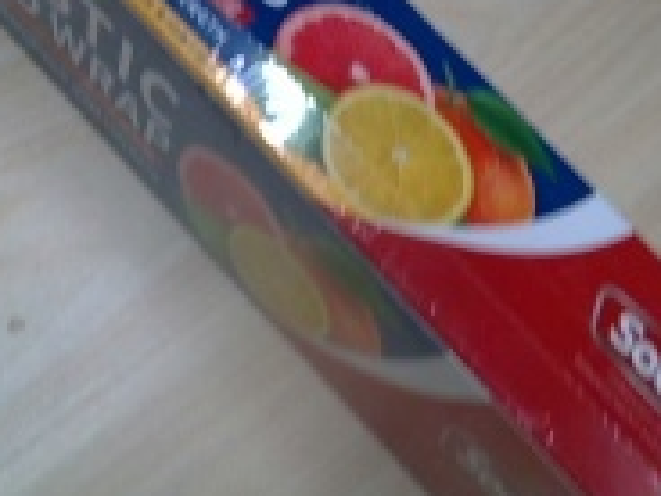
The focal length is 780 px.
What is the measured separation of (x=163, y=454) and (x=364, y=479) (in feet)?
0.155

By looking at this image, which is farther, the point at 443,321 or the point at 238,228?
the point at 238,228

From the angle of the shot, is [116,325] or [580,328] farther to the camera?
[116,325]

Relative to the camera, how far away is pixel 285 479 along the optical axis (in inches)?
6.87

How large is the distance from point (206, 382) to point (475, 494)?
0.063m

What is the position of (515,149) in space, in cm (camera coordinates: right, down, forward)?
(3.7, -2.0, 16.3)

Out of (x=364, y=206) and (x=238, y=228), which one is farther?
(x=238, y=228)

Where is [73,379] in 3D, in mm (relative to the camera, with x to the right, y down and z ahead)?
(-56, 29, 166)

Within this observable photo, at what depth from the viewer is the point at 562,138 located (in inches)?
9.45

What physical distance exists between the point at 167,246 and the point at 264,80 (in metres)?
0.056

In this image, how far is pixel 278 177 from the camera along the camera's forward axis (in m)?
0.147

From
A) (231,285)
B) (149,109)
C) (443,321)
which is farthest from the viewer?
(231,285)

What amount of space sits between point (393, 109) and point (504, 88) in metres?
0.096

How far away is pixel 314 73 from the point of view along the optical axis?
0.151 meters

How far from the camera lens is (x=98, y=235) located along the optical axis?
180mm

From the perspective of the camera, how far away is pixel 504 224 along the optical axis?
0.154m

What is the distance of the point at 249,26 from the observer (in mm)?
150

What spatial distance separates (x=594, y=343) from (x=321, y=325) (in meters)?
0.054

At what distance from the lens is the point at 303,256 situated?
157 millimetres

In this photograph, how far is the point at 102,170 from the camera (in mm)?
186

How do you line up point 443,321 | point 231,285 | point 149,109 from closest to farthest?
point 443,321 → point 149,109 → point 231,285

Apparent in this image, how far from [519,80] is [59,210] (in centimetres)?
14.2

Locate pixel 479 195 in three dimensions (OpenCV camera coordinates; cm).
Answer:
(2.8, -1.0, 15.5)
